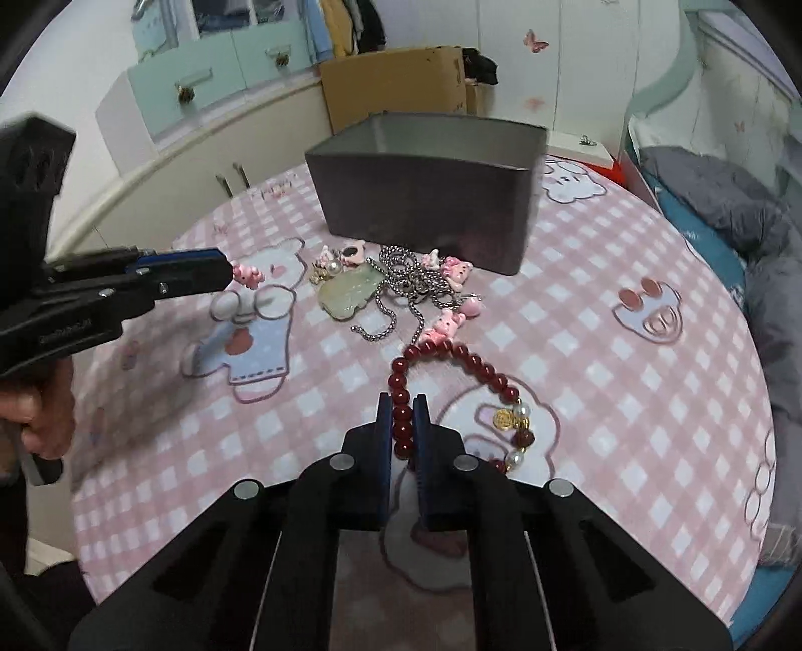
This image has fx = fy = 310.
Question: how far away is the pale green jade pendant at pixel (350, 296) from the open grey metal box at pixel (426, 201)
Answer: around 68 mm

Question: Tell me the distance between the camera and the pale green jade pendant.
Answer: around 168 mm

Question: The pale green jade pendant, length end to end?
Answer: around 38 mm

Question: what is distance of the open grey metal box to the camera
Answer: around 161 mm

